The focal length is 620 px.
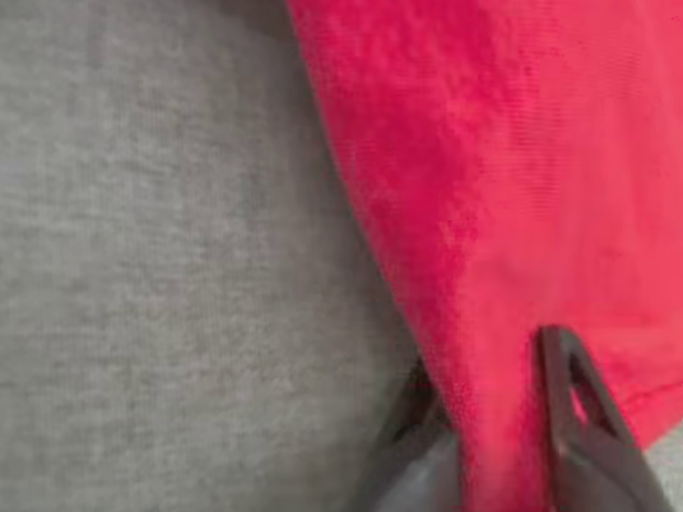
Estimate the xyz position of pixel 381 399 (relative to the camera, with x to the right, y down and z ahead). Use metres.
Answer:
(0.006, 0.023, 0.100)

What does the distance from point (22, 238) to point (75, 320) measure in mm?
11

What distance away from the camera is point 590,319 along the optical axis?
10.3 cm

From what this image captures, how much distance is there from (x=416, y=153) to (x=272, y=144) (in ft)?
0.087

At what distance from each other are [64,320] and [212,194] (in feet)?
0.083

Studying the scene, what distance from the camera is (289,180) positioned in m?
0.104

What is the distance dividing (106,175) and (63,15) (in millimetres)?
23

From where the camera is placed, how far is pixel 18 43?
9.4 centimetres

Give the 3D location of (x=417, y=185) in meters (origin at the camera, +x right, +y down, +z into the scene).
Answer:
(0.010, -0.010, 0.088)

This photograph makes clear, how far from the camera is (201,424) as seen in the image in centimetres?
8.9

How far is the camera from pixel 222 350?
0.093 meters

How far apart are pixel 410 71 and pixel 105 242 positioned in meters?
0.045

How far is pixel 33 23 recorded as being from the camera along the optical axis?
96 millimetres

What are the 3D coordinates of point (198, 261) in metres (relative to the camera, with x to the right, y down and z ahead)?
(-0.019, 0.001, 0.095)

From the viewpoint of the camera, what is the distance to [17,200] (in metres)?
0.088

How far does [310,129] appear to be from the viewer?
0.108 m

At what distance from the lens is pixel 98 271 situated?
8.9 cm

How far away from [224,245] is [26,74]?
0.104ft
